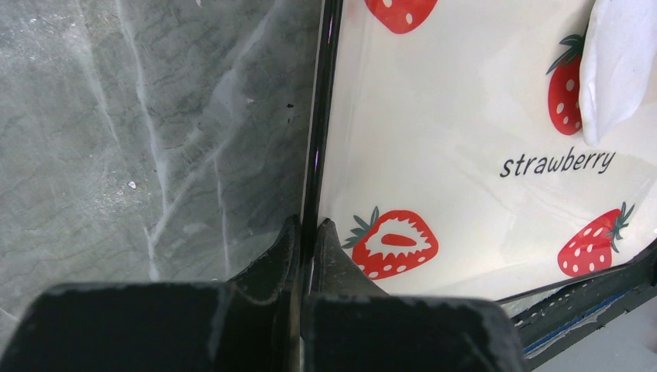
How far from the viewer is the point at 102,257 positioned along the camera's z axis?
0.129m

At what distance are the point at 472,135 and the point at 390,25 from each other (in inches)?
2.94

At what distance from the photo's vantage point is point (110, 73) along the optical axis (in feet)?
0.334

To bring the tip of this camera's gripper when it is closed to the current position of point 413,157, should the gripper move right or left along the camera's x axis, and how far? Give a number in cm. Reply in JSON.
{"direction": "right", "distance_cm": 4.7}

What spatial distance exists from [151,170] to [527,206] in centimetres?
21.6

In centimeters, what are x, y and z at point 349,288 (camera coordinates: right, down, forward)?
(0.5, 2.3, 7.6)

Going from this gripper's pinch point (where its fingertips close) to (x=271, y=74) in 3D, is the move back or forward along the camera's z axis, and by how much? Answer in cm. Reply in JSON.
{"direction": "back", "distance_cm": 2.9}

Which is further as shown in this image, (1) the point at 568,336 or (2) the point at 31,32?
(1) the point at 568,336

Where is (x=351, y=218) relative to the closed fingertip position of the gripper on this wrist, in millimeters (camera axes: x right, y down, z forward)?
(18, -3, 14)

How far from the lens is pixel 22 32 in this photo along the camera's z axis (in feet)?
0.296

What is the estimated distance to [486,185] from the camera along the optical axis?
0.191m

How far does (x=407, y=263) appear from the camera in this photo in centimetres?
19.6

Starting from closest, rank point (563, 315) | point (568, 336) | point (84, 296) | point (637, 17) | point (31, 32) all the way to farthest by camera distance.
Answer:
point (84, 296) → point (31, 32) → point (637, 17) → point (563, 315) → point (568, 336)

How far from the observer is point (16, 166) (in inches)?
4.09

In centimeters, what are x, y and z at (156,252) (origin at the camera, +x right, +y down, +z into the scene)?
(-7.0, 2.6, 13.6)

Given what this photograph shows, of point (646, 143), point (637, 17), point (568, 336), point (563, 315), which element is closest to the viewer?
point (637, 17)

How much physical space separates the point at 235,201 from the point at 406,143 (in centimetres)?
8.1

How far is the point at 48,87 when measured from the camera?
0.098m

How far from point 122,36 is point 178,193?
0.056 m

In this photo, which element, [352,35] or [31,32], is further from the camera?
[352,35]

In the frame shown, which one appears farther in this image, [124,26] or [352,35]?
[352,35]

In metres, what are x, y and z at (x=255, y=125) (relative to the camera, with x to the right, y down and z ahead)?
(-0.027, -0.024, 0.127)

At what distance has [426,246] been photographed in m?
0.196

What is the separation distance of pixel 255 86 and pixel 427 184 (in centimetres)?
10.0

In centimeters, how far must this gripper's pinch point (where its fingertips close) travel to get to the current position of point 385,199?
4.1

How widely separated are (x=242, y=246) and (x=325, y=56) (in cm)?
8.8

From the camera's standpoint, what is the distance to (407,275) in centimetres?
20.1
